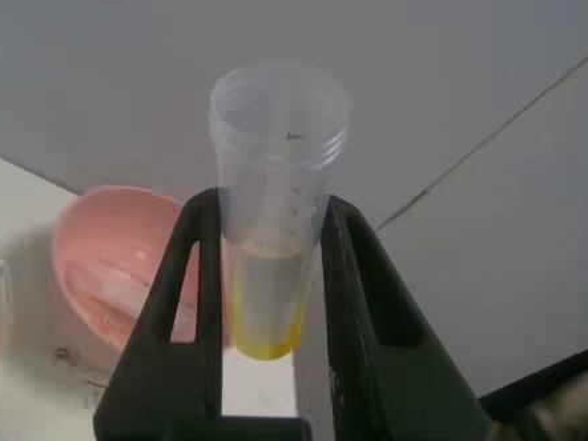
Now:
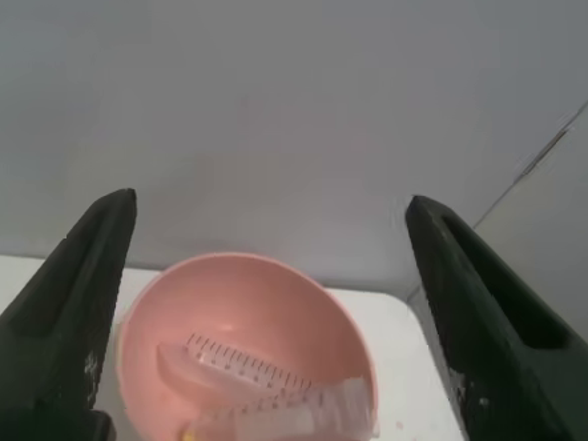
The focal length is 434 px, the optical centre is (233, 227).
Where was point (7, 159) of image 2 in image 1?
[9, 52]
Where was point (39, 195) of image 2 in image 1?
[21, 94]
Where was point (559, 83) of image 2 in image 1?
[428, 154]
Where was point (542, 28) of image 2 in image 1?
[424, 109]
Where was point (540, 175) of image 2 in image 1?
[404, 223]
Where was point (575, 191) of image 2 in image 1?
[424, 245]
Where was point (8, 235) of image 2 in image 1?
out of view
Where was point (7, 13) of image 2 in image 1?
out of view
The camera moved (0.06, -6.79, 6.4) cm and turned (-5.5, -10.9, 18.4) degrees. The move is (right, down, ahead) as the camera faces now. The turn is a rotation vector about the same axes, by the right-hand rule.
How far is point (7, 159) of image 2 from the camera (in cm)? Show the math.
In image 1: (9, 52)
Lens distortion: small
Without the rotation = (9, 52) rotated by (5.5, 10.9, -18.4) degrees = (52, 84)
Shift in y = 84 − 159 = -75 px
Pixels from centre = 84 − 227 = -143 px
Depth = (focal length × move down − pixels from centre × move ahead) / shift = (434 × (-6.79) − (-143) × 6.4) / (-75) = (-2946.86 − (-915.2)) / (-75) = -2031.66 / (-75) = 27.1 cm
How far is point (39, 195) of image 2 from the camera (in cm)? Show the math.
In image 1: (21, 94)
Lens distortion: small
Without the rotation = (21, 94) rotated by (5.5, 10.9, -18.4) degrees = (76, 118)
Shift in y = 118 − 195 = -77 px
Pixels from centre = 118 − 227 = -109 px
Depth = (focal length × move down − pixels from centre × move ahead) / shift = (434 × (-6.79) − (-109) × 6.4) / (-77) = (-2946.86 − (-697.6)) / (-77) = -2249.26 / (-77) = 29.2 cm
